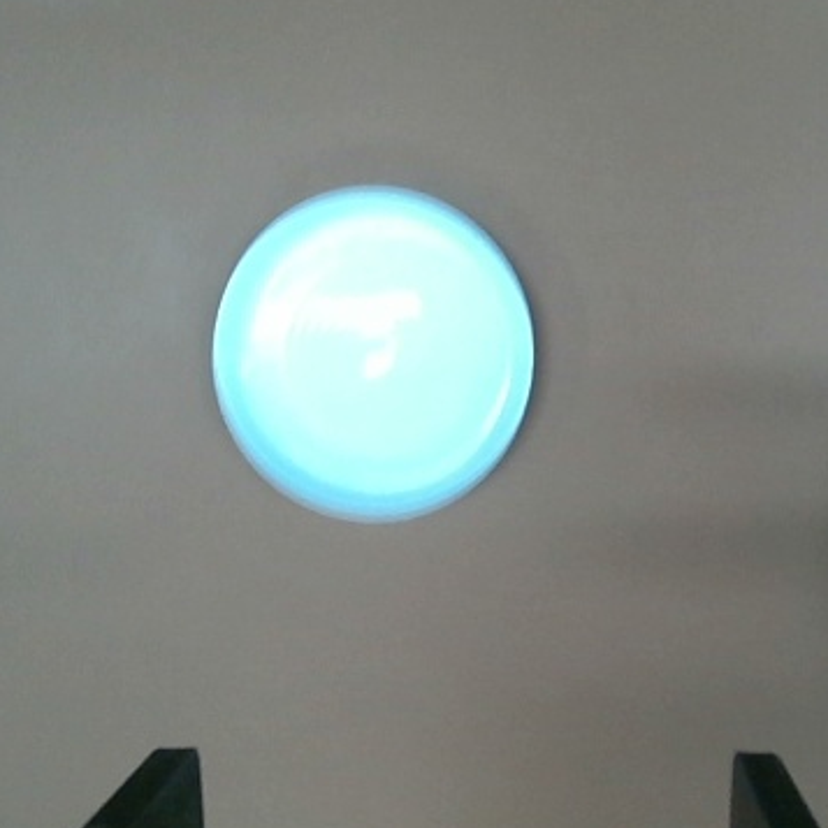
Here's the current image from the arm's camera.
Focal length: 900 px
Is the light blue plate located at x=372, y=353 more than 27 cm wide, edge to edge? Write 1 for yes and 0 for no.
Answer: 0
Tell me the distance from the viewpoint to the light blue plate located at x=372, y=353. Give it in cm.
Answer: 52.7 cm.
